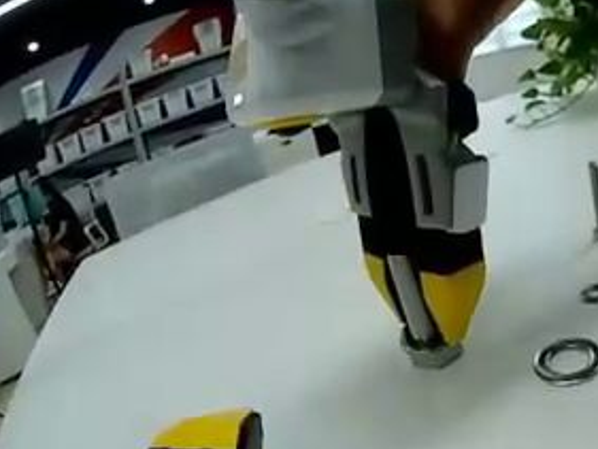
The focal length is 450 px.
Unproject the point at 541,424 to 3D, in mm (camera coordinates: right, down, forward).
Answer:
(96, 87, 156)

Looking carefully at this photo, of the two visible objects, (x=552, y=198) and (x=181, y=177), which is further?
(x=181, y=177)

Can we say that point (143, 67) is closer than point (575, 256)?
No

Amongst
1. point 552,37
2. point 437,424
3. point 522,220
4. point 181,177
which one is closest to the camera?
point 437,424

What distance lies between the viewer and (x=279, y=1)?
140 millimetres

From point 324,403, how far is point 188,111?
18.874ft

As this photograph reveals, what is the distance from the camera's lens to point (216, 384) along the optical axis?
0.972 feet

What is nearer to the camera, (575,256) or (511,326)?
(511,326)

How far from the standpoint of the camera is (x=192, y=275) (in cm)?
57.0

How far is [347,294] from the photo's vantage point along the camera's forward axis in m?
0.355

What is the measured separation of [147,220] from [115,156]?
4.518 meters

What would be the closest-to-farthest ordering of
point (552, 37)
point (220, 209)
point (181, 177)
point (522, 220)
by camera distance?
point (522, 220) < point (552, 37) < point (220, 209) < point (181, 177)

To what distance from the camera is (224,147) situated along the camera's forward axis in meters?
1.204

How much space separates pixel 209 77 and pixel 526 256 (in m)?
5.844

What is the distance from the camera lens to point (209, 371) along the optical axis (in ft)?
1.038

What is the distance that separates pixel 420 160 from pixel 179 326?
1.026 ft

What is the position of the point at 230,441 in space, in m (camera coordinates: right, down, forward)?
(-0.021, 0.052, 0.103)

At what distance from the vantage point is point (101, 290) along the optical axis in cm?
68.0

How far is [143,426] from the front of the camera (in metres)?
0.276

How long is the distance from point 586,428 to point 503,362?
6.6 centimetres

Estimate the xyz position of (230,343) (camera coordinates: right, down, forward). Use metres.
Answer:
(-0.058, 0.091, 0.346)

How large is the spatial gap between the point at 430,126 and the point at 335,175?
2.325 ft

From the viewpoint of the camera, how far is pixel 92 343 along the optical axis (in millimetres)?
464
